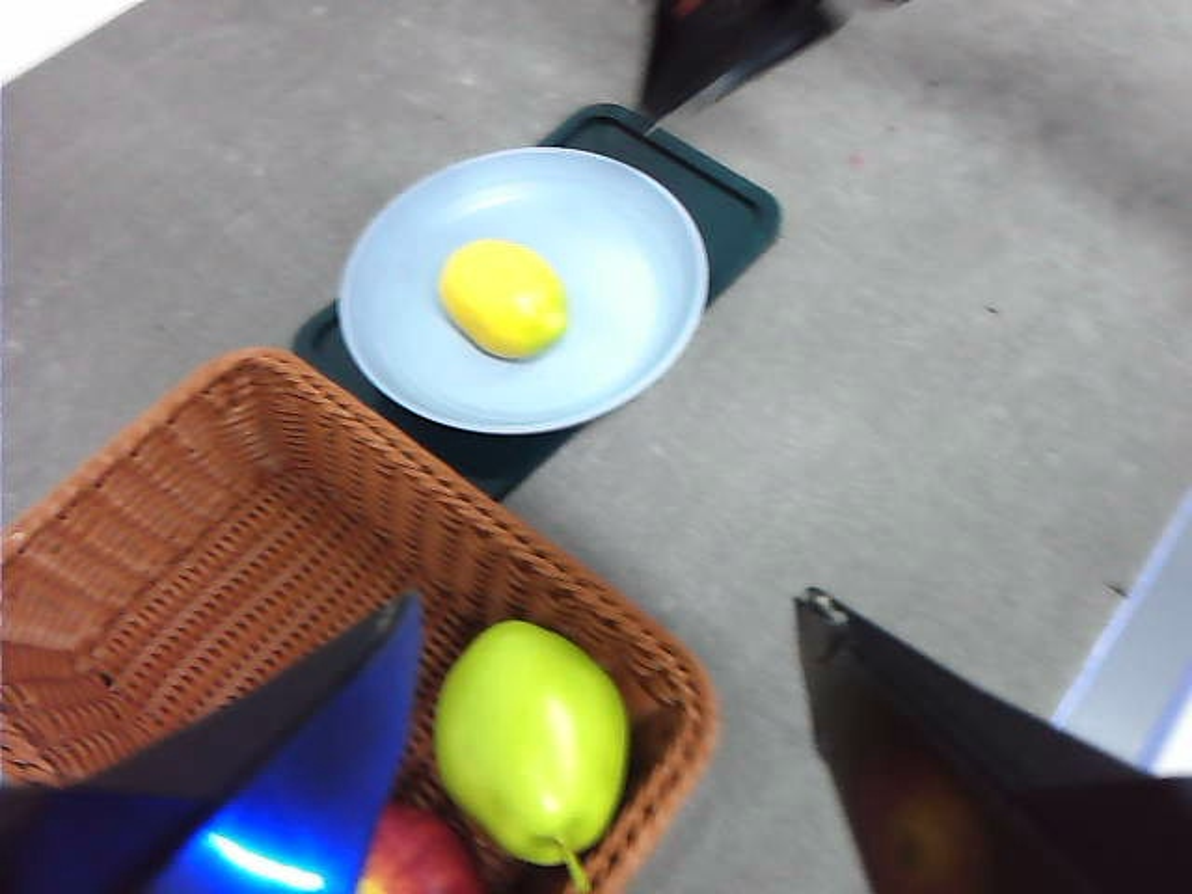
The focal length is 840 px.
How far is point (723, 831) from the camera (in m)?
0.078
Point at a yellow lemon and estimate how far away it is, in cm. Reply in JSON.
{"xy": [500, 300], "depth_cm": 43.1}
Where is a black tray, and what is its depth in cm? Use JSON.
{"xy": [736, 187], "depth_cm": 51.8}
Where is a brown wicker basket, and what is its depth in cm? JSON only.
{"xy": [226, 524], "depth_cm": 42.5}
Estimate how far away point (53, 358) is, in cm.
49.7
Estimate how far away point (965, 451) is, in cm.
42.9
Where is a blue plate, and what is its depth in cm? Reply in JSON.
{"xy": [634, 280], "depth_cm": 48.8}
